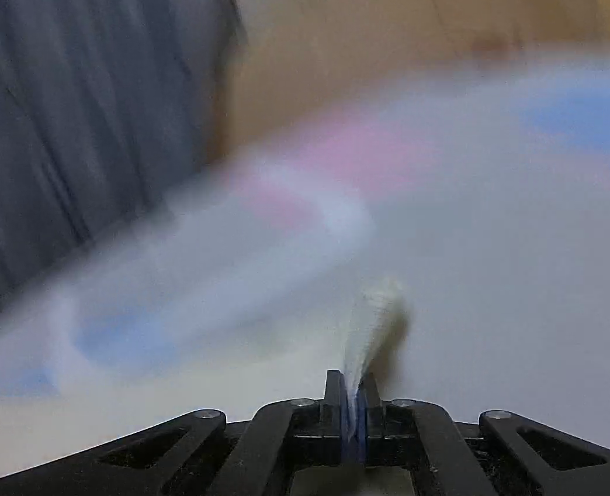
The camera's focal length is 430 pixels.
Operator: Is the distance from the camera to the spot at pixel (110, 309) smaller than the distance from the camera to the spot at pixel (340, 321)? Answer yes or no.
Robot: No.
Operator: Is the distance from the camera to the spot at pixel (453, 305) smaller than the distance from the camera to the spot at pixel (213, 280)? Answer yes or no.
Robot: Yes.
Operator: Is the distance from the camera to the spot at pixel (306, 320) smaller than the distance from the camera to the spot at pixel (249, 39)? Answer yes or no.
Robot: Yes.
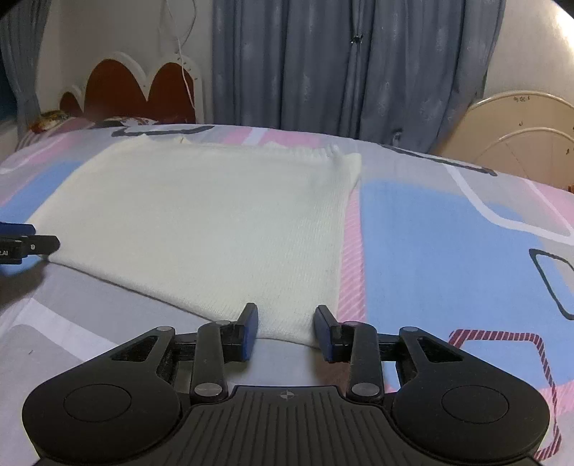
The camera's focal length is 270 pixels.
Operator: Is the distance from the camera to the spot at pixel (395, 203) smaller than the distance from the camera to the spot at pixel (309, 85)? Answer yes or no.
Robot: Yes.
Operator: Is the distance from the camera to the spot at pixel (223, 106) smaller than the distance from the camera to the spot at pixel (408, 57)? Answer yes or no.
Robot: No.
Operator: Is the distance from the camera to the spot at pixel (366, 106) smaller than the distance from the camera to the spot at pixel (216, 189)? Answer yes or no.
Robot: No.
